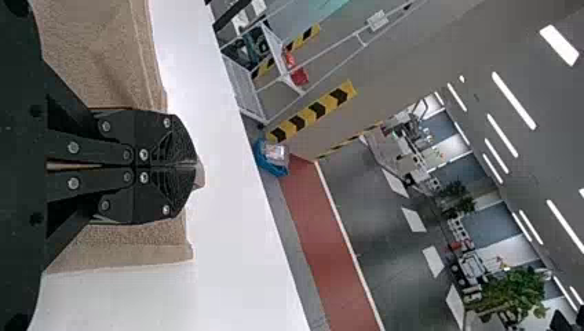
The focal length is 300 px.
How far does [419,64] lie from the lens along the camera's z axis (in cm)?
211.6

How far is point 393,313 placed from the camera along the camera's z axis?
296.1 centimetres

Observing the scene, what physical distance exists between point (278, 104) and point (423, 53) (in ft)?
3.65

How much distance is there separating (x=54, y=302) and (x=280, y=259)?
257 mm

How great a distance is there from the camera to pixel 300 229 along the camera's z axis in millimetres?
2237

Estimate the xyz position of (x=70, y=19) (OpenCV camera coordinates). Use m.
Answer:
(-0.212, -0.135, 0.278)

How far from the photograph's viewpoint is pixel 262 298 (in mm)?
342

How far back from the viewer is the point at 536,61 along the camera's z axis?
3.88 metres

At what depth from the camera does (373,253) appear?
336.8cm

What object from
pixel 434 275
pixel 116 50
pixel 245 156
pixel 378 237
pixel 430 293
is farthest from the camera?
pixel 434 275

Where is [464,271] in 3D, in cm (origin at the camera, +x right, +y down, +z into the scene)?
(437.6, 277.4, 771.3)

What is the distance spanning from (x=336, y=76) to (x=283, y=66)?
0.40 m

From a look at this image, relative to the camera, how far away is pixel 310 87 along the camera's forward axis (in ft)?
7.44

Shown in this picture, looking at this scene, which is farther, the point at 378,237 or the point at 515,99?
the point at 515,99

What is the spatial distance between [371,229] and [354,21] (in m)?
2.47

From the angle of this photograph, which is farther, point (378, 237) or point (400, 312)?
point (378, 237)

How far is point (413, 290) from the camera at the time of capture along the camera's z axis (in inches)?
156.93

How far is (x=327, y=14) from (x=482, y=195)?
38.225 ft

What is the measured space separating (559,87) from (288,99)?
3.60 metres

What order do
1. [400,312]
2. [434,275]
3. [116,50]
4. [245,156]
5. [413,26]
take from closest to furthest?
[116,50] < [245,156] < [413,26] < [400,312] < [434,275]

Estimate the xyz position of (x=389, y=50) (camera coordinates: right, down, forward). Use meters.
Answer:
(0.628, -0.772, 2.021)

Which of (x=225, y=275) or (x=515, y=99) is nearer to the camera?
(x=225, y=275)

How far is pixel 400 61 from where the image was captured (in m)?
2.00
